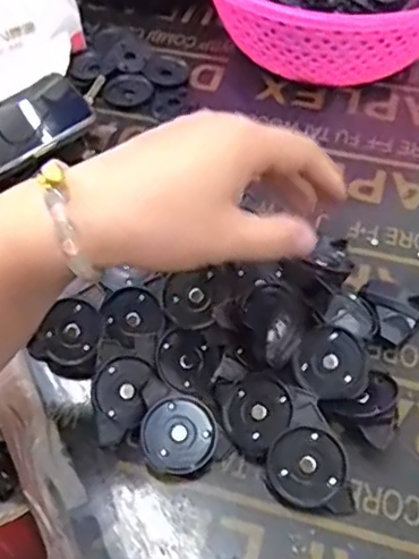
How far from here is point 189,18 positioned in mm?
654

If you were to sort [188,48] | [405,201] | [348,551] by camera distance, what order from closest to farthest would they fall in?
[348,551]
[405,201]
[188,48]

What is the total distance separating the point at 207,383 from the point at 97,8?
17.76 inches

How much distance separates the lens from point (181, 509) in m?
0.365

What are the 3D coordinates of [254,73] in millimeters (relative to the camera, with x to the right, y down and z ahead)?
(41, -191, 602)

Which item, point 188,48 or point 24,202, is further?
point 188,48

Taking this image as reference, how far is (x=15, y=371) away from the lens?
0.405 metres

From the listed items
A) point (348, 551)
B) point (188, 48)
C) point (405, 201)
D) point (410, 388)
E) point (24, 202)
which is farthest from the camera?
point (188, 48)

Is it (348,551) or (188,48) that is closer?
(348,551)

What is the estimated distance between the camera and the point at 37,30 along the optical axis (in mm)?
564

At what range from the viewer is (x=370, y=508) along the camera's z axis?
36.7cm

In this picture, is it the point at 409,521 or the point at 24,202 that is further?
the point at 409,521

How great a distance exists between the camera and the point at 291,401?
0.379 metres

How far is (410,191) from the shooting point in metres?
0.513

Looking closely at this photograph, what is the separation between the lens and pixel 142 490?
1.218ft

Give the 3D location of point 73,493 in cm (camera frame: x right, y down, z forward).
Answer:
(-7.9, 12.4, 37.2)

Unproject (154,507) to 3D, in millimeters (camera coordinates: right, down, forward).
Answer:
(-31, 129, 366)

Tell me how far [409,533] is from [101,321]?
0.218m

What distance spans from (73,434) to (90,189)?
17.4 cm

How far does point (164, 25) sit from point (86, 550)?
1.607 feet

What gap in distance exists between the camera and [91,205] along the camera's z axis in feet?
0.922

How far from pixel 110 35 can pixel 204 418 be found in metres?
0.395

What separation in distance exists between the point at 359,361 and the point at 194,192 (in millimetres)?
164
